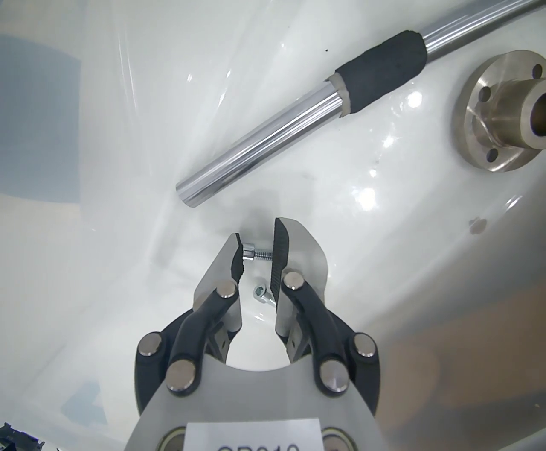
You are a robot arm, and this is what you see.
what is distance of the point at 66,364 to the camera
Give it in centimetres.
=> 22.0
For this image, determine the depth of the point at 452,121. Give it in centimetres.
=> 10.3
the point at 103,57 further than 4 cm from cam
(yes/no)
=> Yes.
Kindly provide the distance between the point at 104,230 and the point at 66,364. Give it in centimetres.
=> 21.1
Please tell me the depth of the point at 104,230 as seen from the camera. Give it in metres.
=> 0.142
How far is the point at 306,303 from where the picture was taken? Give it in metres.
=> 0.076
